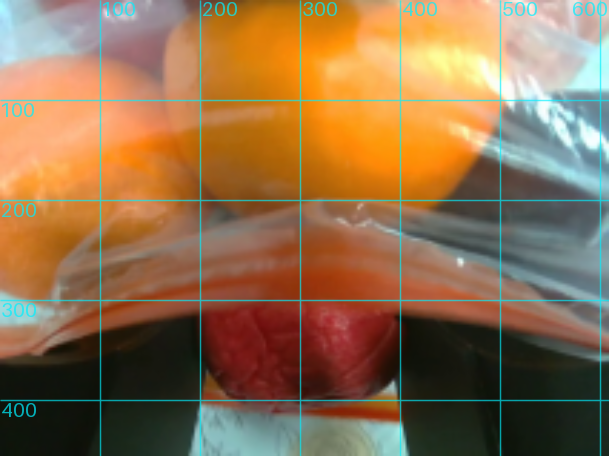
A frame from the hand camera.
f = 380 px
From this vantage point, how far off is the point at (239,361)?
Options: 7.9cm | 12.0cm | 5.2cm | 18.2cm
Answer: 7.9cm
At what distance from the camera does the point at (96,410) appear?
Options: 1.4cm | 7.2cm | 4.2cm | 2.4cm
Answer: 4.2cm
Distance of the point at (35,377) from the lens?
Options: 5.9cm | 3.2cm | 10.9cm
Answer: 3.2cm
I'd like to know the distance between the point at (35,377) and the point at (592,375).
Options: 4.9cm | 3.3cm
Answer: 4.9cm
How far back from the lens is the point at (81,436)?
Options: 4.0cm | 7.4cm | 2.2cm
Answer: 4.0cm
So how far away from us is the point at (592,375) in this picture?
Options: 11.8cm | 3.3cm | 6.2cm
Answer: 3.3cm
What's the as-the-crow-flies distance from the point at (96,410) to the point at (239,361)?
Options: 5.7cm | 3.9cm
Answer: 3.9cm
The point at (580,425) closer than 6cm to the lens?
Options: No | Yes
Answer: Yes
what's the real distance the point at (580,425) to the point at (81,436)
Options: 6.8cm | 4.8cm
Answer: 4.8cm
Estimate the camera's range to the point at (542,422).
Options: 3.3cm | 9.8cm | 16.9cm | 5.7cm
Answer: 3.3cm
